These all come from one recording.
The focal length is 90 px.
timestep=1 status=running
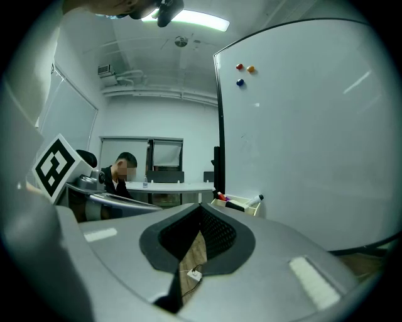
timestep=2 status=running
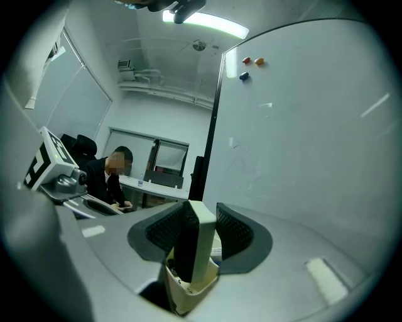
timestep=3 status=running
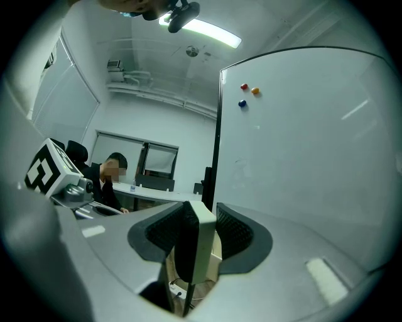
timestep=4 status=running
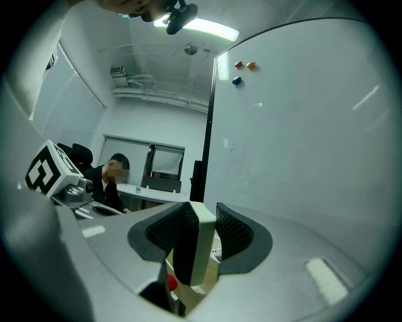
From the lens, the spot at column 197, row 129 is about 229 centimeters away.
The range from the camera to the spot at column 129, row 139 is 191 centimeters.
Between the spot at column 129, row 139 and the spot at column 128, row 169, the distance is 157 centimeters.
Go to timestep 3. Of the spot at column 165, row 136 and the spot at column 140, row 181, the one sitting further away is the spot at column 165, row 136.
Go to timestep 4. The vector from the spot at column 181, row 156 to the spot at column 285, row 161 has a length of 229 centimeters.
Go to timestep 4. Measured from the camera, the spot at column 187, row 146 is 219 centimeters away.
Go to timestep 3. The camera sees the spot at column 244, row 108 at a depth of 29 centimeters.
